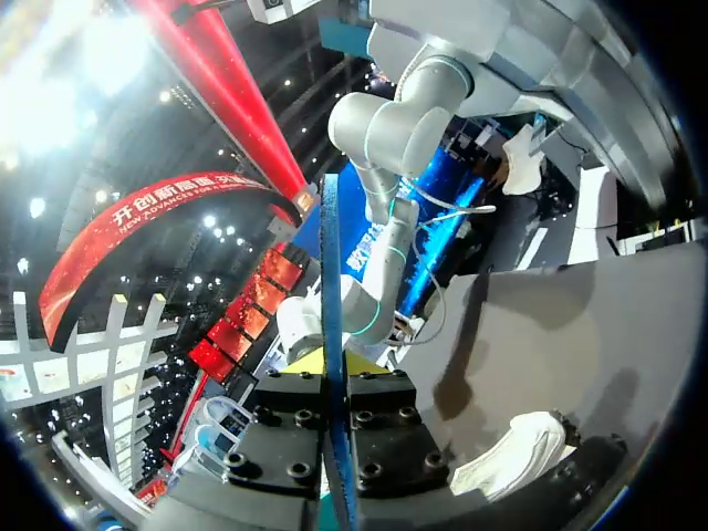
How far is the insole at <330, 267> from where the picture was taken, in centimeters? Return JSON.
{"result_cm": 10}
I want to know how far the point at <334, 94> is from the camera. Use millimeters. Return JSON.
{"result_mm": 5372}
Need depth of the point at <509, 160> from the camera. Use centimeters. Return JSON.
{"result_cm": 149}
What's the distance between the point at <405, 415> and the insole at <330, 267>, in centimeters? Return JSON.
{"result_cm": 7}
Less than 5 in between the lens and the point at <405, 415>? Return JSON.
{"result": true}
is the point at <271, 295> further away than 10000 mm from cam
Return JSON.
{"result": false}
